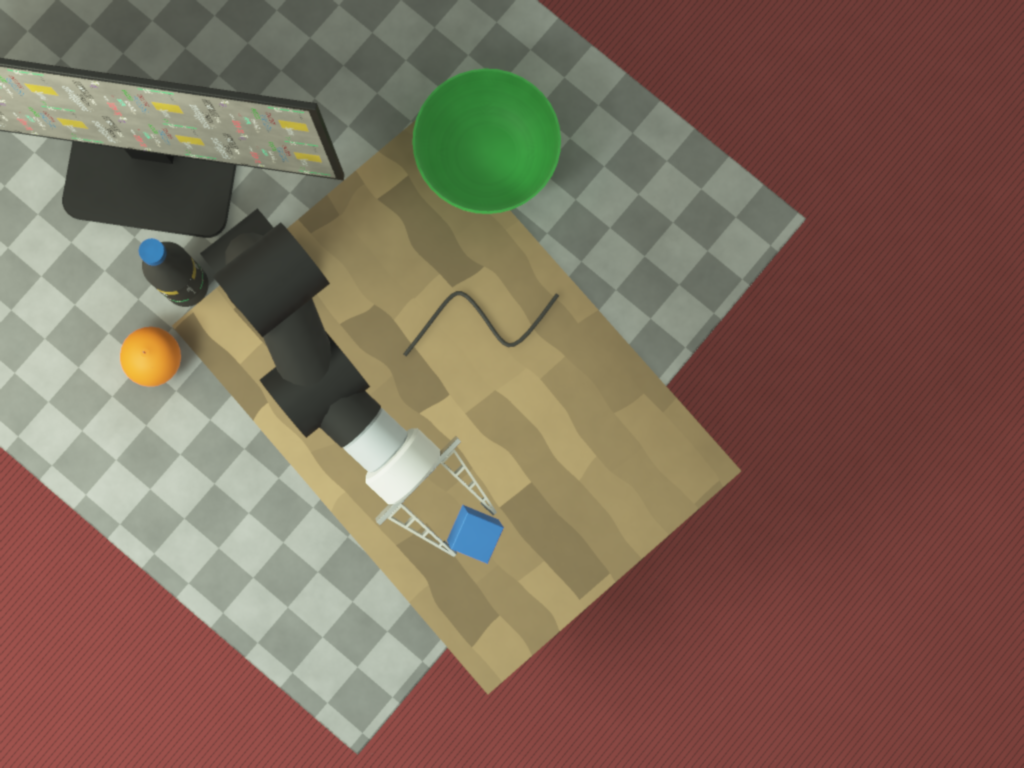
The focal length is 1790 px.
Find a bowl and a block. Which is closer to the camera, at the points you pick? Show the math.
Bowl: pixel (486, 141), depth ≈ 238.5 cm
Block: pixel (475, 534), depth ≈ 198.4 cm
Comparison: 198.4 < 238.5
Closer: block
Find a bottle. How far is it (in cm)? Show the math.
Pixel: (173, 272)
Edges: (155, 287), (188, 255)
Apparent size = √((188 − 155)² + (287 − 255)²) = 46 px
Physical size ≈ 5.7 cm
Distance = focal length × physical size / apparent size = 1790 × 5.7 / 46 = 221.8 cm
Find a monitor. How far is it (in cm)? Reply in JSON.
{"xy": [160, 143], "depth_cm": 222.1}
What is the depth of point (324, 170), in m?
2.24
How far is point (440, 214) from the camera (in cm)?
237.7
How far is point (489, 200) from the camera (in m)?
2.36
